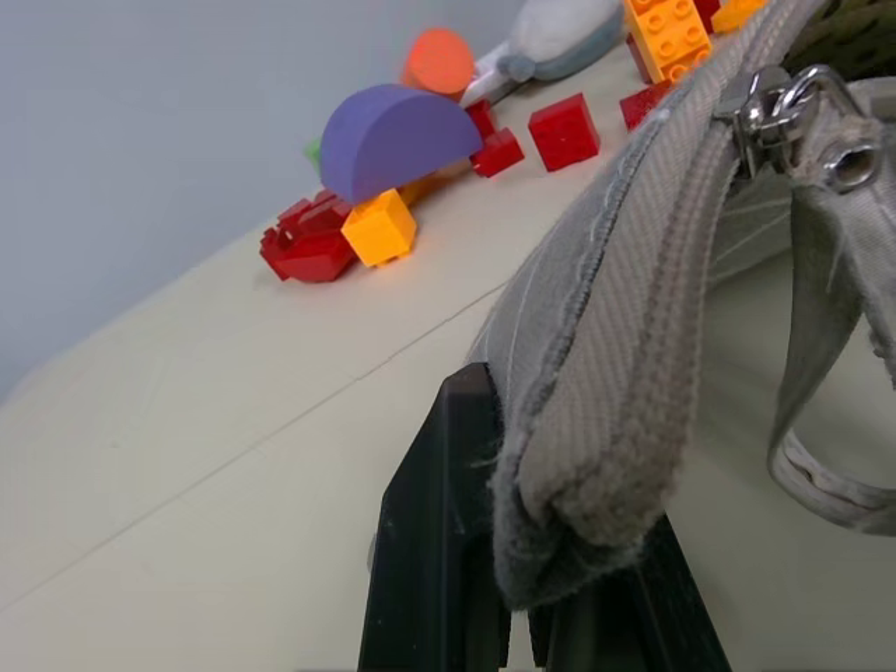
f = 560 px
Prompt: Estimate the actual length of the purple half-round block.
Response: approximately 9.3cm

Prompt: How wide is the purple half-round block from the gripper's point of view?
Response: approximately 6.0cm

